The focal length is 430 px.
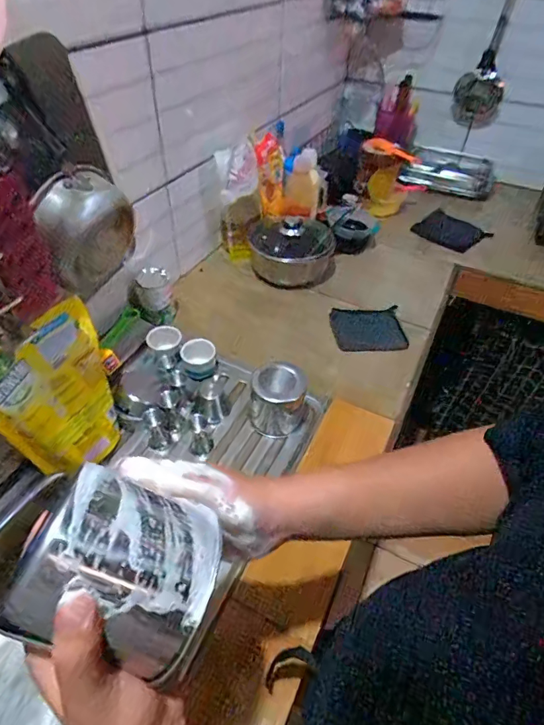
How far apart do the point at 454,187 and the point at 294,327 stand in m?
0.770

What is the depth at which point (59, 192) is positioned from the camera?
23.54 inches

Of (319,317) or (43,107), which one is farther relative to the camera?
(319,317)

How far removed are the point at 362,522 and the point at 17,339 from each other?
20.17 inches

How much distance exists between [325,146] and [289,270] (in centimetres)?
99.1

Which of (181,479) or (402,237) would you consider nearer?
(181,479)

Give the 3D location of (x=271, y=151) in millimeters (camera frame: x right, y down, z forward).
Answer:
(-1, -536, 1096)

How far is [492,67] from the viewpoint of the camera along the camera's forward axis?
1201mm

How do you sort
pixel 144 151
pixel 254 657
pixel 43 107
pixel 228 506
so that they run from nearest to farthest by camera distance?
pixel 228 506
pixel 254 657
pixel 43 107
pixel 144 151

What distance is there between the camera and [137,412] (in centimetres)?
74.5

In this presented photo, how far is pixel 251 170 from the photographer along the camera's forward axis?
1045 millimetres

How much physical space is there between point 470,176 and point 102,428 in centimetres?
142.3

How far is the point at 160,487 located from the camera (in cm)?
30.7

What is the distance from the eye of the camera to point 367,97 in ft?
4.657

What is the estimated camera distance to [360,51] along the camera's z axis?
141.7cm

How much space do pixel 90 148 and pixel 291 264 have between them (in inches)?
19.32

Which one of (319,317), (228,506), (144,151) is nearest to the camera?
(228,506)

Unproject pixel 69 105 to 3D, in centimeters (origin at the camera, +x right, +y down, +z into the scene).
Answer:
(-28.8, -36.5, 61.4)

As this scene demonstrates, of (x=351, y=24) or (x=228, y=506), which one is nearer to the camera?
(x=228, y=506)

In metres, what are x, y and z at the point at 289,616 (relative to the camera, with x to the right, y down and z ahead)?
(0.022, 0.325, 0.553)

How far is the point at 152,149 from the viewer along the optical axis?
0.904 metres

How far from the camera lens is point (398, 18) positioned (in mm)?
1332

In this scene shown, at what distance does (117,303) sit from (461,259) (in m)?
0.958
